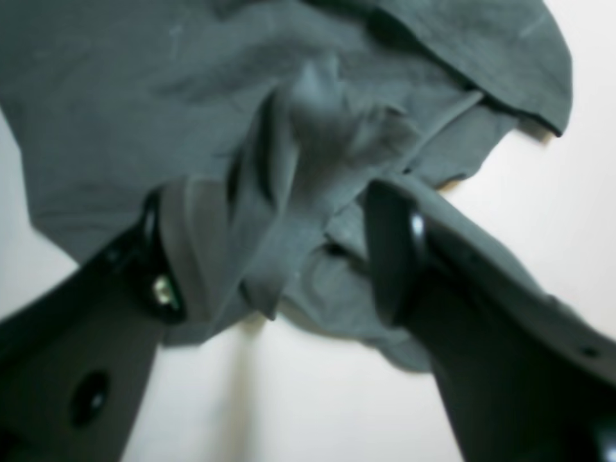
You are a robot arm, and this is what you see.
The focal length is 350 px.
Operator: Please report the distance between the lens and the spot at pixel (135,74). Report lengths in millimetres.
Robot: About 217 mm.
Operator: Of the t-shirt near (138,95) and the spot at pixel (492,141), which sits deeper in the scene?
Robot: The spot at pixel (492,141).
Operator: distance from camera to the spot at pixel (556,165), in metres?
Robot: About 0.28 m.
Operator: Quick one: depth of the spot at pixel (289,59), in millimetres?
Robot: About 241 mm.
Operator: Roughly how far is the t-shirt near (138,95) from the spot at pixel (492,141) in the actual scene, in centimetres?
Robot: About 26 cm.
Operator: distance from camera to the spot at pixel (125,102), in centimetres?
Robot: About 22 cm.
